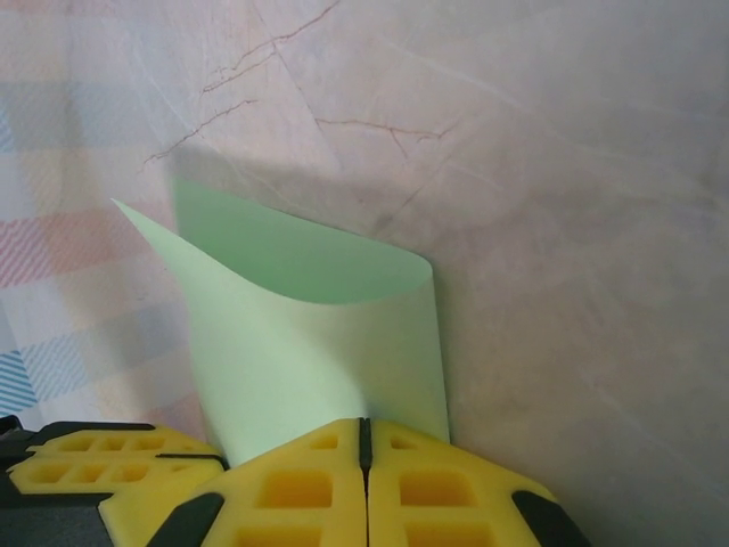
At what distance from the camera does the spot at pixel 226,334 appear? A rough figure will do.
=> about 13 cm
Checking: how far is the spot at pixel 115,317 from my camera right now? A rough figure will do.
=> about 21 cm
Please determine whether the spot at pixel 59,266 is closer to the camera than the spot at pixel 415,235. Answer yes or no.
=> no
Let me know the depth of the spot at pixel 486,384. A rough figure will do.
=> about 7 cm
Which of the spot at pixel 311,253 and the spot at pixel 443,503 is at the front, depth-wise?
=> the spot at pixel 443,503
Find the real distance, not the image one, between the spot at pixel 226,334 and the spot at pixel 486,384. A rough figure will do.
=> about 8 cm
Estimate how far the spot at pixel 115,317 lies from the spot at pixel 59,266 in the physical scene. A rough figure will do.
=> about 9 cm
